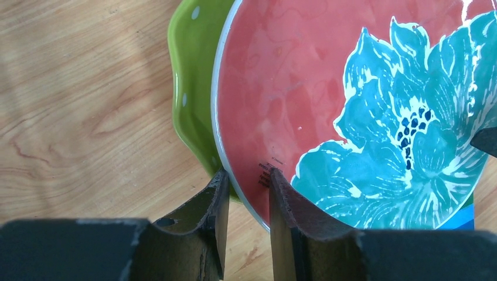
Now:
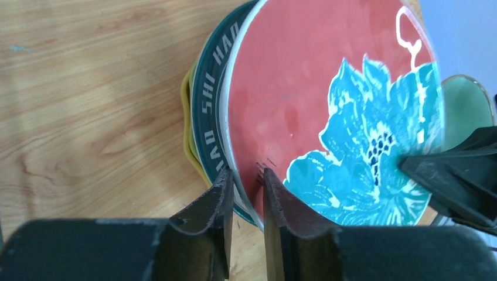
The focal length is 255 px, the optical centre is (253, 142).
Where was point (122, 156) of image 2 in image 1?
[118, 134]
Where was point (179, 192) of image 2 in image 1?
[187, 172]
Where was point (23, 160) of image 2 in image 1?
[16, 142]
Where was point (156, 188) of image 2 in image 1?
[159, 169]
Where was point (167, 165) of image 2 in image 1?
[170, 143]
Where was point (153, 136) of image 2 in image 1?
[151, 110]
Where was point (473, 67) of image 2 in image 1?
out of view
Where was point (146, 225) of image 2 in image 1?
on the gripper
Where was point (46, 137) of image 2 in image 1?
[34, 117]
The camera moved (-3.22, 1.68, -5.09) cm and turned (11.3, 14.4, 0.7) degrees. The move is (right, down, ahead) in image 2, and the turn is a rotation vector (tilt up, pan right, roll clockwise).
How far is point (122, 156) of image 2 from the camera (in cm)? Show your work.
Match in image 1: (118, 134)
Lens distortion: small
With the camera's turn undone = (118, 134) rotated by (-11.3, -14.4, -0.7) degrees = (18, 191)
Disparity in x = 18 − 122 = -104 px
Pixels from centre = 18 − 253 = -235 px
Depth = (focal length × move right − pixels from centre × move ahead) ÷ disparity = (255 × (-3.22) − (-235) × (-5.09)) ÷ (-104) = (-821.1 − 1196.15) ÷ (-104) = -2017.25 ÷ (-104) = 19.4 cm
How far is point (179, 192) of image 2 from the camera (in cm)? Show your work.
Match in image 1: (187, 172)
Lens distortion: small
With the camera's turn undone = (187, 172) rotated by (-11.3, -14.4, -0.7) degrees = (107, 233)
Disparity in x = 107 − 179 = -72 px
Pixels from centre = 107 − 253 = -146 px
Depth = (focal length × move right − pixels from centre × move ahead) ÷ disparity = (255 × (-3.22) − (-146) × (-5.09)) ÷ (-72) = (-821.1 − 743.14) ÷ (-72) = -1564.24 ÷ (-72) = 21.7 cm
